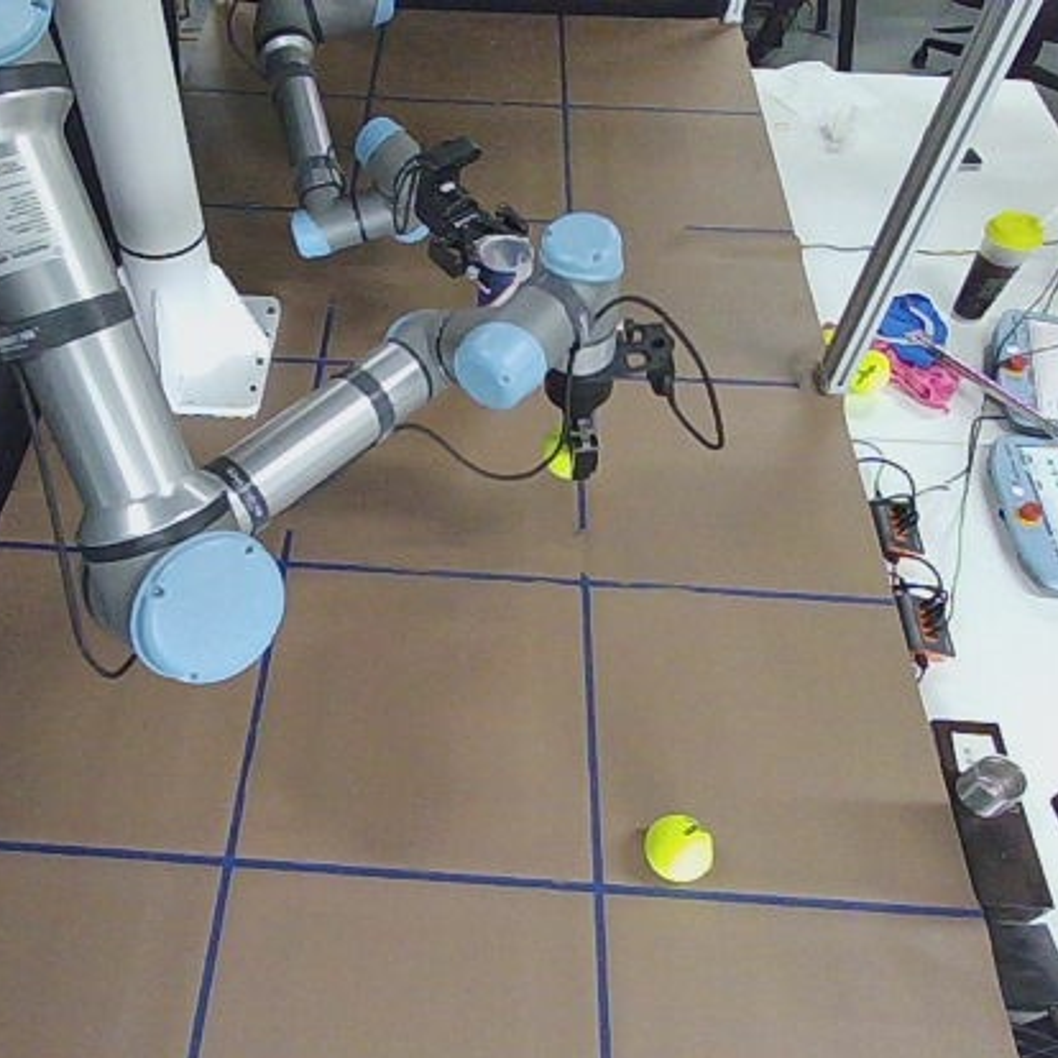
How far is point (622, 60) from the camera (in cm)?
204.9
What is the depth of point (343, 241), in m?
1.486
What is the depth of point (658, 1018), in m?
0.933
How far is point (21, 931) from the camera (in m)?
0.982
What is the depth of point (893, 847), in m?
1.034
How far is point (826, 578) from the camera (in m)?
1.244
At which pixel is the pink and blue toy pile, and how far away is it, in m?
(913, 328), 1.671 m
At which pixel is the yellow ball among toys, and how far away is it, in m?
(875, 371), 1.545 m
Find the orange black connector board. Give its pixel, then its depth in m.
(921, 596), 1.297 m
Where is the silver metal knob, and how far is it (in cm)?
(992, 785), 108.7 cm
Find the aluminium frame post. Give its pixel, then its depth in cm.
(847, 348), 136.3 cm
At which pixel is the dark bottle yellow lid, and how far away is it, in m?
(1008, 236), 1.559 m
